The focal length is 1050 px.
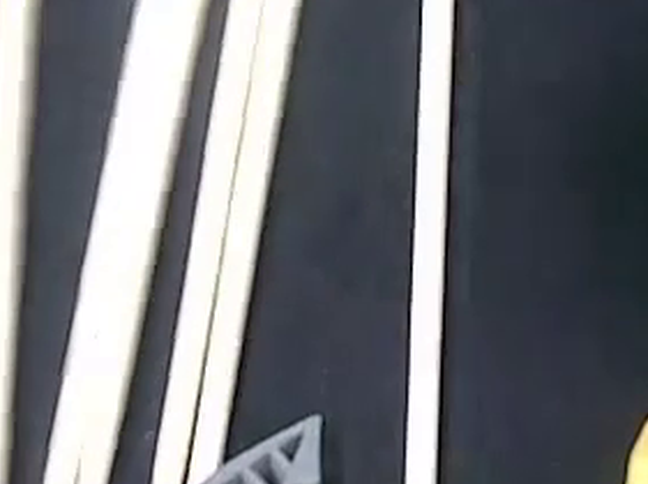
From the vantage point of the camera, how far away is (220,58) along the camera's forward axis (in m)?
0.19

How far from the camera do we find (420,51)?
0.609 ft

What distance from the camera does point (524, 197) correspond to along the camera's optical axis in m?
0.18

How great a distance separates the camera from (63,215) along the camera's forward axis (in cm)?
20.0

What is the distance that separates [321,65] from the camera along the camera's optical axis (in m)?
0.19

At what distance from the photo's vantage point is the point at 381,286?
0.625ft

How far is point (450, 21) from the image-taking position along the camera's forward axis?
0.605 ft

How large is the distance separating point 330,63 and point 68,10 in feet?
0.16

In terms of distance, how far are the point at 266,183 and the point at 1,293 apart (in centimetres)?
5.6

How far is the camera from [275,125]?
7.53 inches

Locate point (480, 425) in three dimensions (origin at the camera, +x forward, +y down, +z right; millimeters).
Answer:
(190, 34, 29)

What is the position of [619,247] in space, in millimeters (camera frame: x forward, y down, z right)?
(183, 1, 52)

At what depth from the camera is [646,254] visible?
18.2cm

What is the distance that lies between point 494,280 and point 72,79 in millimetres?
86

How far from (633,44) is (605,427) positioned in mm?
68

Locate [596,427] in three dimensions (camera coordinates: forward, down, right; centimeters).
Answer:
(18.6, 3.4, 4.9)

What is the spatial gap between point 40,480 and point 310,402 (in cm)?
5.6

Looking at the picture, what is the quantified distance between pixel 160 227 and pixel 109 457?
0.05 m
